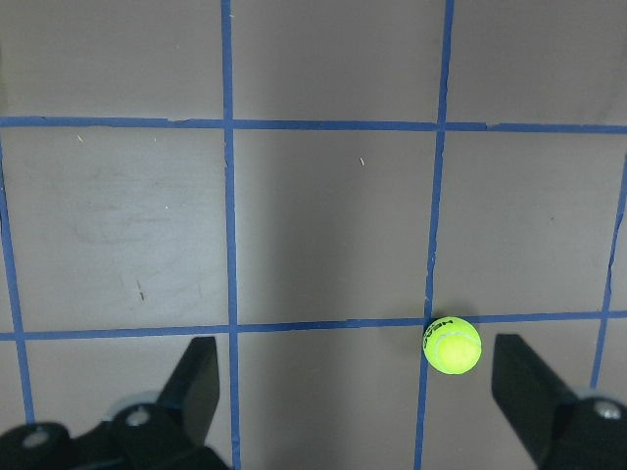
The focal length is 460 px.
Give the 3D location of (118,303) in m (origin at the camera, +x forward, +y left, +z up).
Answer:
(0.522, 0.232, -0.079)

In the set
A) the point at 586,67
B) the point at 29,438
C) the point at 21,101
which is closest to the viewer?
the point at 29,438

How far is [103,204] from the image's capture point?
19.61 inches

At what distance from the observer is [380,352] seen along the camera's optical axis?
574 mm

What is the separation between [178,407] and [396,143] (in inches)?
17.88

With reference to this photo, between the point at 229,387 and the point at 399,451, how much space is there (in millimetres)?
243

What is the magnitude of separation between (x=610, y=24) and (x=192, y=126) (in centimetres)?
48.9

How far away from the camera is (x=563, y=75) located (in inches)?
20.86

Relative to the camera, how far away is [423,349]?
553mm

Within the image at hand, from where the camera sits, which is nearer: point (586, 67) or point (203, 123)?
point (203, 123)

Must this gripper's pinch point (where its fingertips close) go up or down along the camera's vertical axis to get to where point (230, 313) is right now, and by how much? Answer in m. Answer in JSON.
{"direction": "down", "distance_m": 0.056}

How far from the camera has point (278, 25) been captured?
0.482m

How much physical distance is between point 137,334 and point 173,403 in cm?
46.7

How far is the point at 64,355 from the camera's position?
1.728 feet

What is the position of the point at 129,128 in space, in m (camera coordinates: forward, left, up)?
(0.485, 0.203, 0.111)

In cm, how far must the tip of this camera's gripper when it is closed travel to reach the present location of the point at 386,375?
45.1

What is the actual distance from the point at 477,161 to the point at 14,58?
1.665 ft

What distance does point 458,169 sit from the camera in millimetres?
537

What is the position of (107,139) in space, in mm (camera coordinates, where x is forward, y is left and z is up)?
(485, 227, 100)

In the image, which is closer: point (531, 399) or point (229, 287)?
point (531, 399)

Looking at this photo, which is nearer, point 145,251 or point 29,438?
point 29,438

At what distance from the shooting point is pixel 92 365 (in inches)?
21.00

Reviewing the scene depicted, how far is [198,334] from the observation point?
54.1 cm

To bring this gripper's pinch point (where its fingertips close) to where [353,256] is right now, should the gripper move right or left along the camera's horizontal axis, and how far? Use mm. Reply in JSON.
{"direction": "right", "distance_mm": 26}

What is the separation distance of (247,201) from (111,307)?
198 millimetres

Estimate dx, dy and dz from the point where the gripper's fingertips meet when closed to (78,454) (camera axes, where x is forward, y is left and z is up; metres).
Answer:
(-0.064, 0.062, -0.008)

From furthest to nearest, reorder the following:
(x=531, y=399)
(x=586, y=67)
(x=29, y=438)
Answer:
(x=586, y=67) → (x=531, y=399) → (x=29, y=438)
